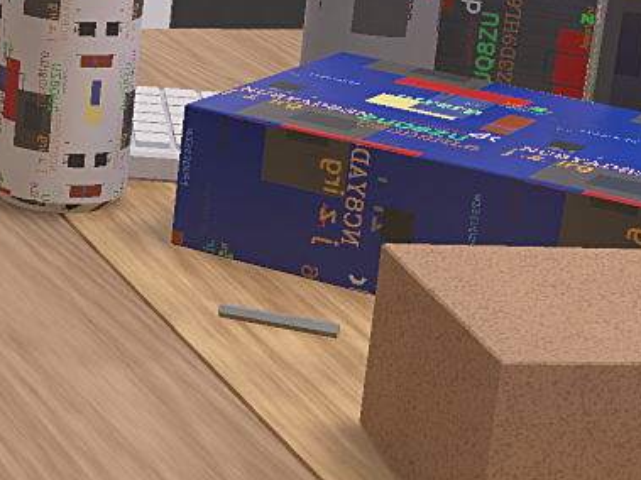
[request] camera to the jar @ (x=68, y=26) distance pls
[reply] 896 mm
[request] distance the spot at (x=464, y=413) and the spot at (x=352, y=337)
[reply] 179 mm
[request] Depth comparison between the spot at (x=352, y=337) and the spot at (x=60, y=470): which is farther?
[reply] the spot at (x=352, y=337)
[request] Quick sanity check: the spot at (x=520, y=227) more than 500 mm out from the camera? (yes/no)
[reply] yes
